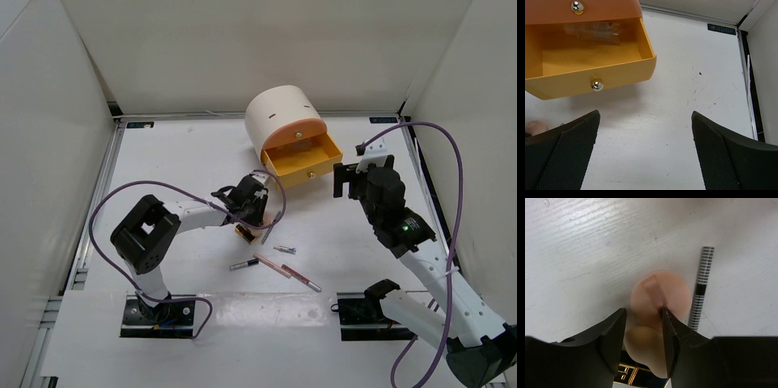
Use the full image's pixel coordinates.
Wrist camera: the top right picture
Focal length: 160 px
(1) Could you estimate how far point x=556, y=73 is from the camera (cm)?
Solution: approx. 31.0 cm
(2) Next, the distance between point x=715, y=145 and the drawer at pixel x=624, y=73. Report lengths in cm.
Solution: approx. 21.7 cm
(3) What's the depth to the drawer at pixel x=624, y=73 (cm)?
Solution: approx. 27.8 cm
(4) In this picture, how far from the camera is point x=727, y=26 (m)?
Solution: approx. 0.588 m
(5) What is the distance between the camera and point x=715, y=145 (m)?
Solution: approx. 0.094 m
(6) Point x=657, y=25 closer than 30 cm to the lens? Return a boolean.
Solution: false
